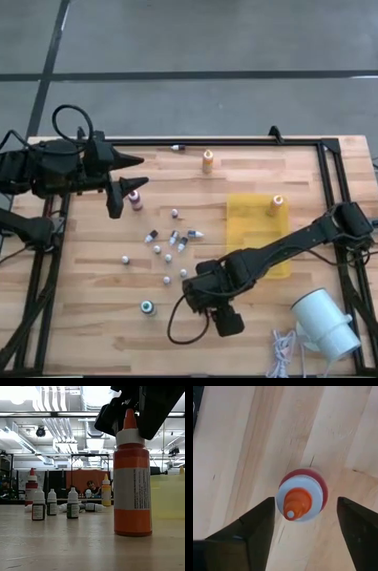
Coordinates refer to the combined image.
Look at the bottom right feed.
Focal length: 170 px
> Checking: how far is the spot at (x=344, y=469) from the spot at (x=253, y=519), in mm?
133 millimeters.
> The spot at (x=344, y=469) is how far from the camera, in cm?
17.9 centimeters.
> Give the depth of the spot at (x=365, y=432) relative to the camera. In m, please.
0.171 meters.
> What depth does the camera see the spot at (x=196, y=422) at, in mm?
212 millimeters.
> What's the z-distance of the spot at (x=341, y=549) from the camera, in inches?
7.3 inches.
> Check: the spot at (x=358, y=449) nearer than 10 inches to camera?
Yes.
